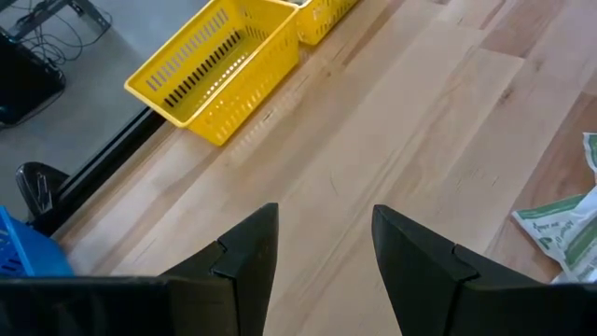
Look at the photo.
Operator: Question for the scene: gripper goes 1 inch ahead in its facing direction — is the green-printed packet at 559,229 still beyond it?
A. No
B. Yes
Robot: B
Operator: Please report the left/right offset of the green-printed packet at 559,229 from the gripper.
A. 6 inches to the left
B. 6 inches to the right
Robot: B
